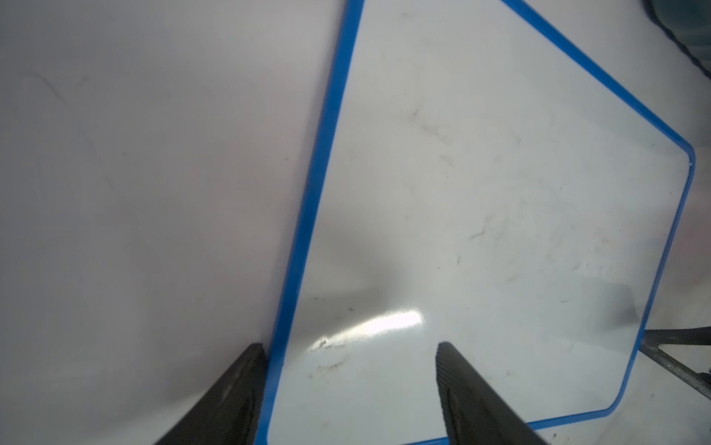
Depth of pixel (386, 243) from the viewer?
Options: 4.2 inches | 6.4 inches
4.2 inches
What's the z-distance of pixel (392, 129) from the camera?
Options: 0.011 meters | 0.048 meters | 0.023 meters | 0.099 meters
0.099 meters
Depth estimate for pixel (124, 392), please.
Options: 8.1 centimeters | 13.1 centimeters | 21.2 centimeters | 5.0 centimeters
8.1 centimeters
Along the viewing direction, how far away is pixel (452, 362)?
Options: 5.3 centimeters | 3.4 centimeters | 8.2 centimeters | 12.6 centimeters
8.2 centimeters
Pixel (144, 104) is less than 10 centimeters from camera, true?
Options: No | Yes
Yes
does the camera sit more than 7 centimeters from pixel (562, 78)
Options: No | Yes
Yes
